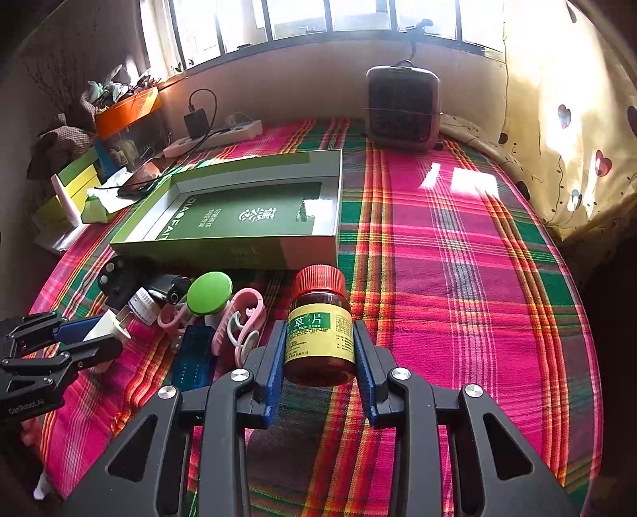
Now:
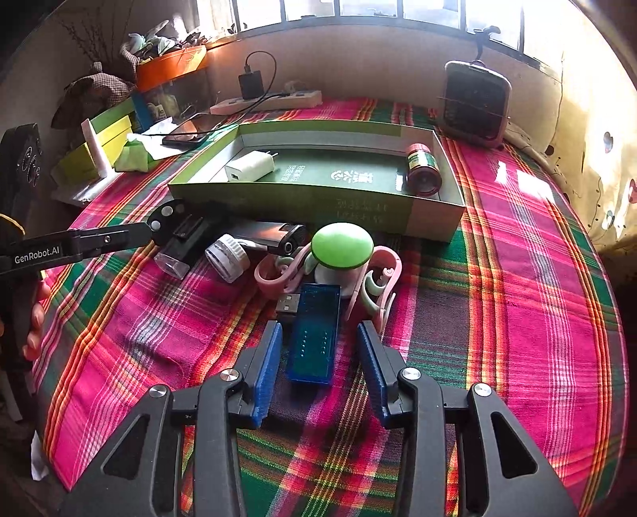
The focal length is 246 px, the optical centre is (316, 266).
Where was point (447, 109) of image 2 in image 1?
[373, 119]
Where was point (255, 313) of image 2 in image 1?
[163, 349]
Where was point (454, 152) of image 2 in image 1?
[377, 164]
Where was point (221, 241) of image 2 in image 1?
[137, 293]
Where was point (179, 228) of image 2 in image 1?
[116, 282]
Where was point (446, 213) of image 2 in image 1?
[317, 245]
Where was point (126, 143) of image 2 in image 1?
[87, 198]
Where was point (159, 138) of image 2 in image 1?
[115, 190]
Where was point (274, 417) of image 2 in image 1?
hidden
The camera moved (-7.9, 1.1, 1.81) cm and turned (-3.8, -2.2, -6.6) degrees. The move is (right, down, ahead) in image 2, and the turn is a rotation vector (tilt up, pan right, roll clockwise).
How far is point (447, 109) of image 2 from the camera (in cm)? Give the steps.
In image 1: (373, 119)
Lens distortion: too large to triangulate
Depth by eye ≈ 28.4 cm
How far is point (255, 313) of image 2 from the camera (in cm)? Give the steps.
In image 1: (163, 349)
Lens distortion: too large to triangulate
Depth by eye ≈ 14.2 cm
